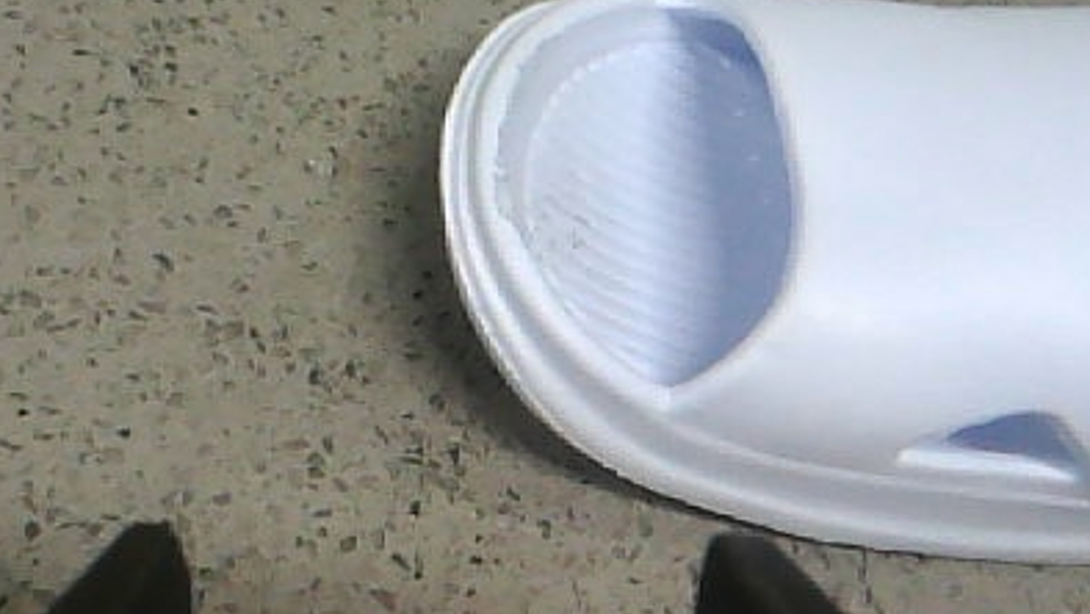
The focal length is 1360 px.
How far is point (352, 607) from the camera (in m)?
0.191
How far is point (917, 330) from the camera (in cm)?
19.4
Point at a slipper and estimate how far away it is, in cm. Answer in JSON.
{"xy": [955, 280], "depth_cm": 19.7}
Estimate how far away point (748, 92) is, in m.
0.230
